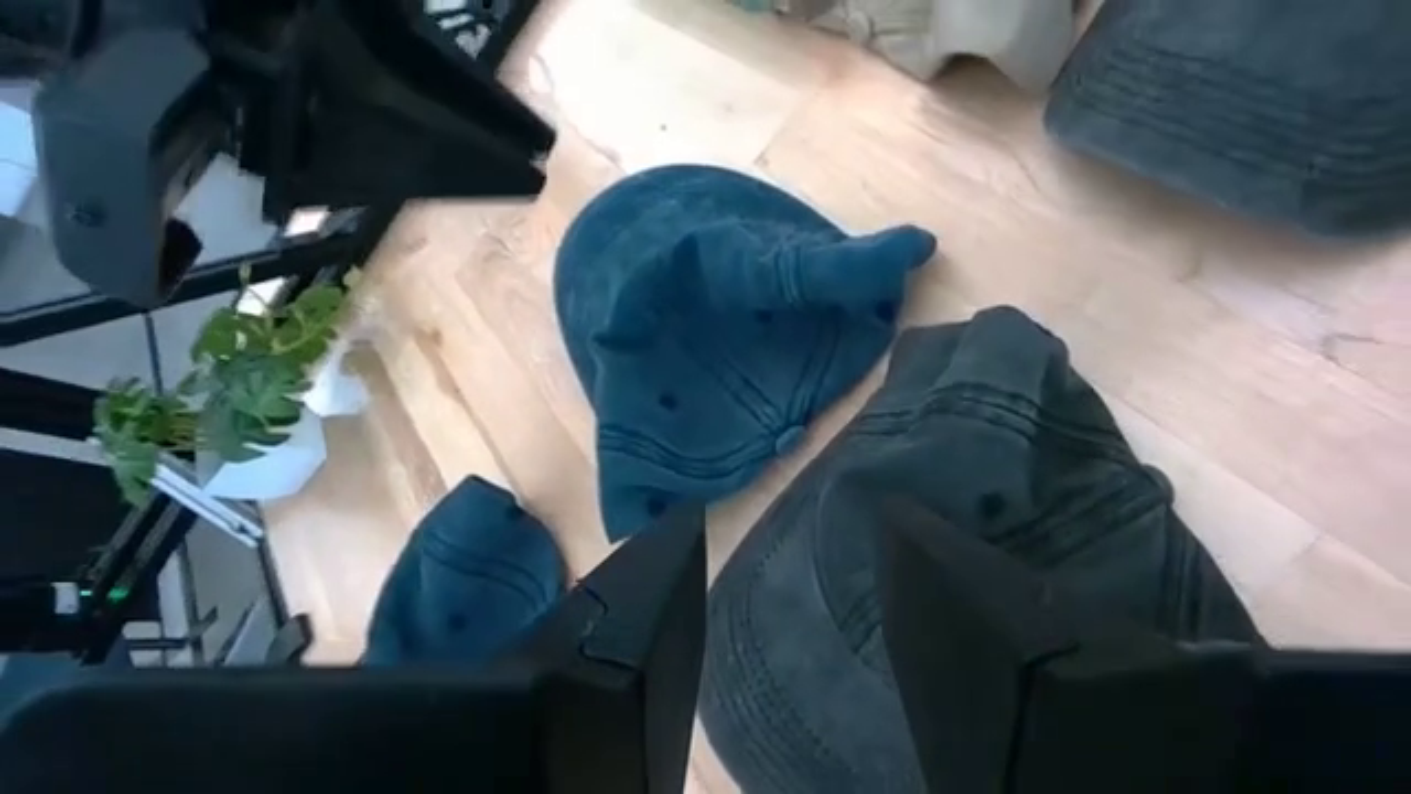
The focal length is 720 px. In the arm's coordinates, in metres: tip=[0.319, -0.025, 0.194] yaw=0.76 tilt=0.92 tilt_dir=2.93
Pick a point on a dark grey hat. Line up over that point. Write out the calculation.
Dark grey hat: pixel (986, 437)
Going straight down, the gripper lands at: (1060, 605)
Offset right in the image ~ -0.005 m
Offset up in the image ~ 0.052 m
Image right, in the arm's axes = (cos(yaw), sin(yaw)) = (cos(0.76), sin(0.76)) = (0.725, 0.689)
Image up, in the arm's axes = (-sin(yaw), cos(yaw)) = (-0.689, 0.725)
Move = offset right * image right + offset up * image up = -0.005 * (0.725, 0.689) + 0.052 * (-0.689, 0.725) = (-0.039, 0.034) m
Goal = tip + move = (0.319, -0.025) + (-0.039, 0.034) = (0.280, 0.009) m
Length of the move = sqrt((-0.039)**2 + 0.034**2) = 0.052 m
Lined up before moving (within 0.02 m)? 0.052 >= 0.02, so no
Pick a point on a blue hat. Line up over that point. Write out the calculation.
Blue hat: pixel (728, 305)
Going straight down, the gripper lands at: (1060, 605)
Offset right in the image ~ -0.115 m
Offset up in the image ~ 0.140 m
Image right, in the arm's axes = (cos(yaw), sin(yaw)) = (cos(0.76), sin(0.76)) = (0.725, 0.689)
Image up, in the arm's axes = (-sin(yaw), cos(yaw)) = (-0.689, 0.725)
Move = offset right * image right + offset up * image up = -0.115 * (0.725, 0.689) + 0.140 * (-0.689, 0.725) = (-0.180, 0.022) m
Goal = tip + move = (0.319, -0.025) + (-0.180, 0.022) = (0.139, -0.003) m
Length of the move = sqrt((-0.180)**2 + 0.022**2) = 0.181 m
Lined up before moving (within 0.02 m)? 0.181 >= 0.02, so no
